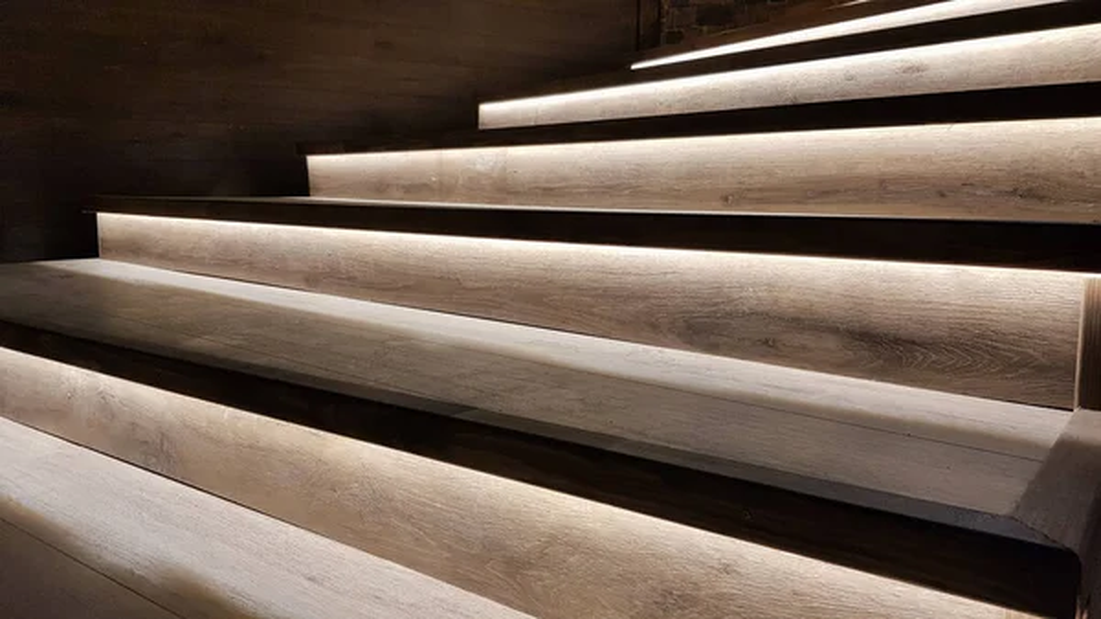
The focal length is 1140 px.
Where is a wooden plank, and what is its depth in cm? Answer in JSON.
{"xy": [672, 302], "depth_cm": 198.3}
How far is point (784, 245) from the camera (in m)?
1.772
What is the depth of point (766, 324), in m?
1.874
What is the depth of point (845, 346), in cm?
179.1
